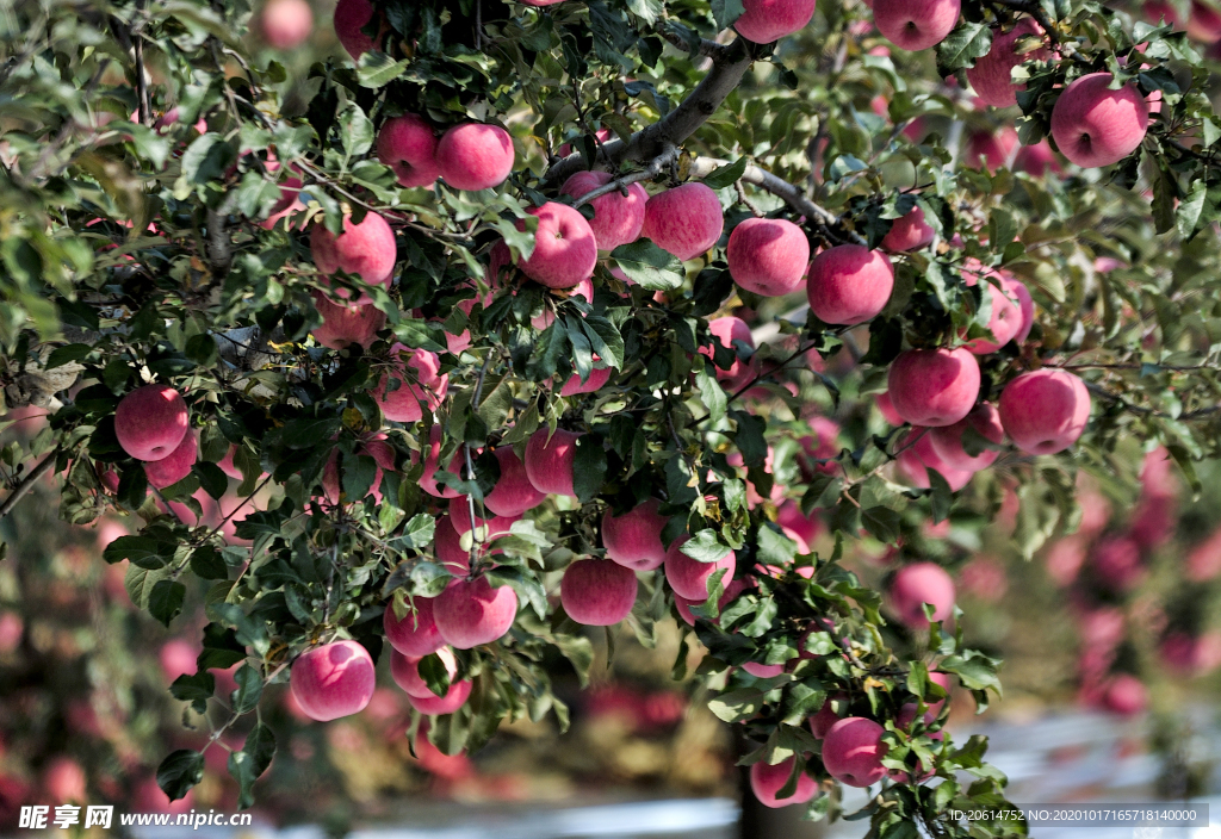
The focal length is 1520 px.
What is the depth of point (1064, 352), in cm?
173.3
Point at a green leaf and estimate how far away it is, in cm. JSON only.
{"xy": [650, 266], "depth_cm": 129.4}
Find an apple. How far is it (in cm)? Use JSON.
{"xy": [1045, 410], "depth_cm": 157.4}
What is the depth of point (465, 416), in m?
1.357
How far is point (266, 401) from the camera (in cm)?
142.7
